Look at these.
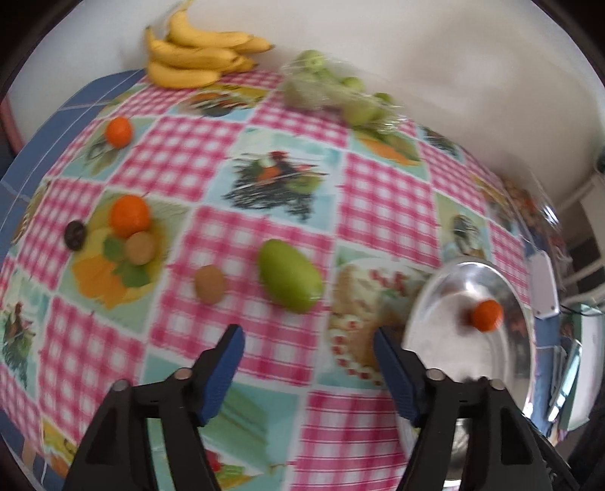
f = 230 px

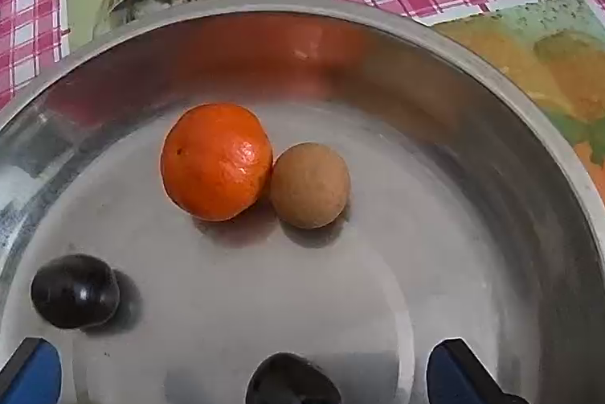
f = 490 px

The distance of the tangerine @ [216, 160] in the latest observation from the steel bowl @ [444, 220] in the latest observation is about 7.6 cm.
